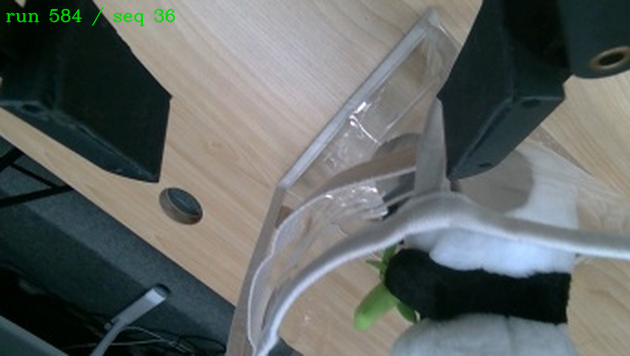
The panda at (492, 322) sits 0.20 metres from the camera.
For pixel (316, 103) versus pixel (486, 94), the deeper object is pixel (316, 103).
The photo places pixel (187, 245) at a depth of 0.46 metres.
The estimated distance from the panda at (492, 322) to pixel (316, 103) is 0.21 metres.
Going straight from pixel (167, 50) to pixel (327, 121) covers 0.14 metres.
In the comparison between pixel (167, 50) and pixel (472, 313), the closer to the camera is pixel (472, 313).
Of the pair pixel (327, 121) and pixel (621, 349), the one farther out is pixel (621, 349).
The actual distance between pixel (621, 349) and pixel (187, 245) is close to 0.48 metres.
